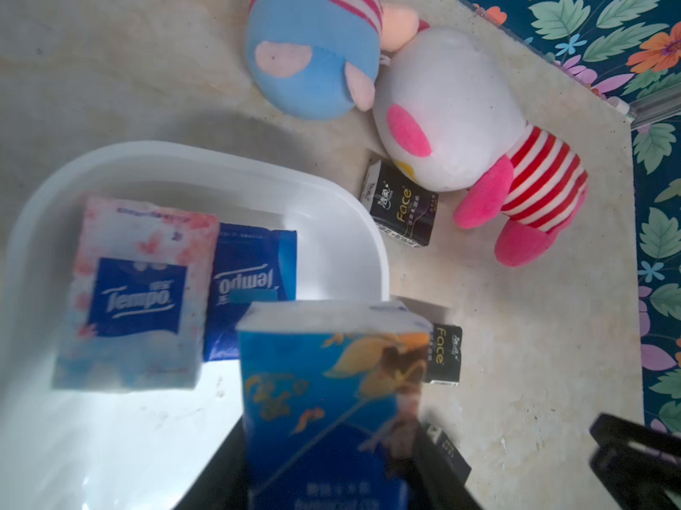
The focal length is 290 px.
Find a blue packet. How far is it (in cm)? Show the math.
Pixel: (332, 358)
Opposite edges: (243, 405), (418, 405)
Size in the image = 418 − 243 = 175 px
Real size ≈ 3.9 cm
Distance from the camera = focal length × real size / size in the image = 290 × 3.9 / 175 = 6.5 cm
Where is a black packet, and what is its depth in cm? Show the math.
Pixel: (400, 204)
Opposite edges: (364, 182), (432, 227)
Size in the image = √((432 − 364)² + (227 − 182)²) = 82 px
Real size ≈ 6.8 cm
Distance from the camera = focal length × real size / size in the image = 290 × 6.8 / 82 = 24.0 cm
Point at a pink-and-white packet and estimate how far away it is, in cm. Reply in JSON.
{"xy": [130, 346], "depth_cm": 11.4}
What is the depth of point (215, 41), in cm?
19.9
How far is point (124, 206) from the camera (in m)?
0.12
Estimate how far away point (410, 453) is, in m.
0.07
